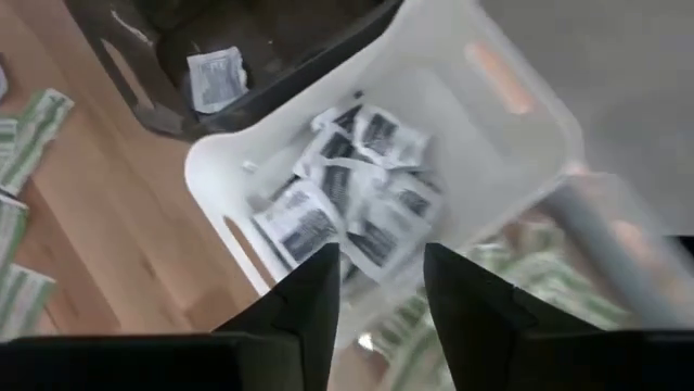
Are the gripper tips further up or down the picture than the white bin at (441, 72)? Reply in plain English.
In the picture, the gripper tips appear further down.
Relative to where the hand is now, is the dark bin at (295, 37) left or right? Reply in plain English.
The answer is left.
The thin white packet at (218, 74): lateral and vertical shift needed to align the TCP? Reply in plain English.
0.119 metres to the left and 0.048 metres up, then it's aligned.
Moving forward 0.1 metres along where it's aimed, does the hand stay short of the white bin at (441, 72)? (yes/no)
Yes.
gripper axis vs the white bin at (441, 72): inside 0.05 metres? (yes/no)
No.
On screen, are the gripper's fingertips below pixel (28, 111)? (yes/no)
Yes.
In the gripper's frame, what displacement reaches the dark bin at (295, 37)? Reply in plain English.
In the end effector's own frame, reaching the dark bin at (295, 37) takes a move of 0.059 metres to the left, 0.075 metres up and 0.218 metres forward.
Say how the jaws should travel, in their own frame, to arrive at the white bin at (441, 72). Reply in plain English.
Measured from the fingertips in the gripper's own frame, the white bin at (441, 72) lies 0.056 metres to the right, 0.049 metres up and 0.184 metres forward.
